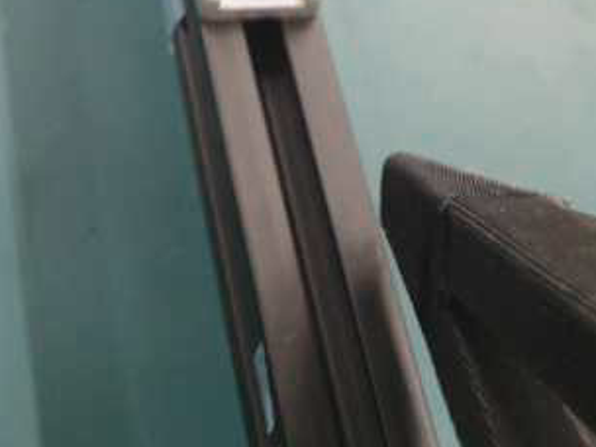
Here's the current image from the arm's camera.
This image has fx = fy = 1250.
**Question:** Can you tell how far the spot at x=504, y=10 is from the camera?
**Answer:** about 251 mm

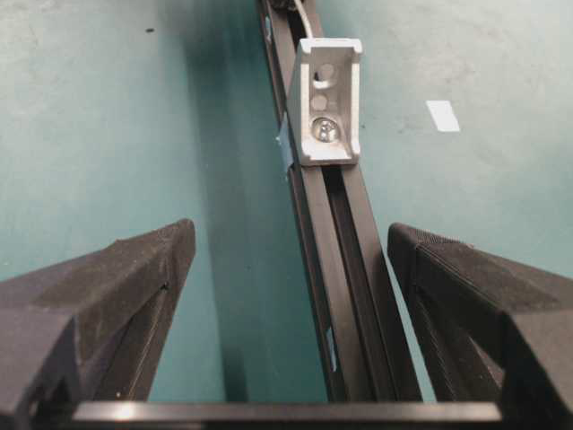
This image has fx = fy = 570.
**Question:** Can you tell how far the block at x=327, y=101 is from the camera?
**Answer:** about 185 mm

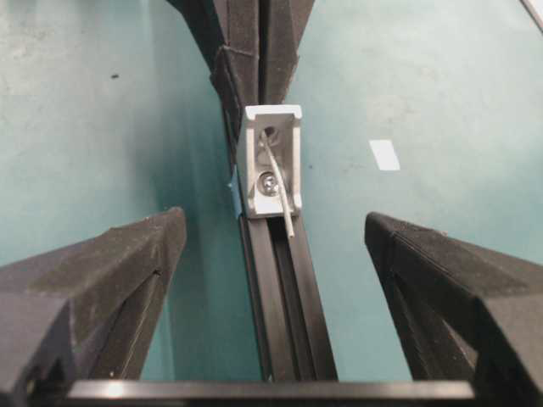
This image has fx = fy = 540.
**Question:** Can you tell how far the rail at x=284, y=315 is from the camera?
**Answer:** about 169 mm

